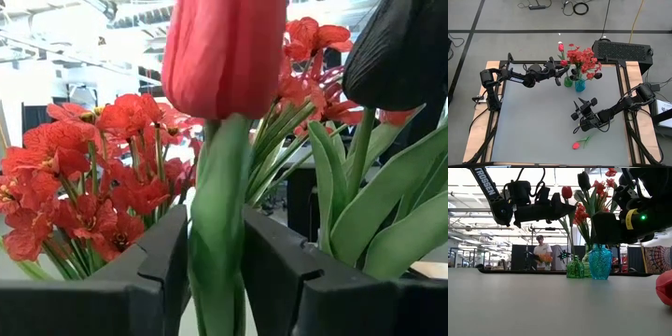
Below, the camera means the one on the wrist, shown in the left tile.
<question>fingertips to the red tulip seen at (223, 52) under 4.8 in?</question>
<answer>yes</answer>
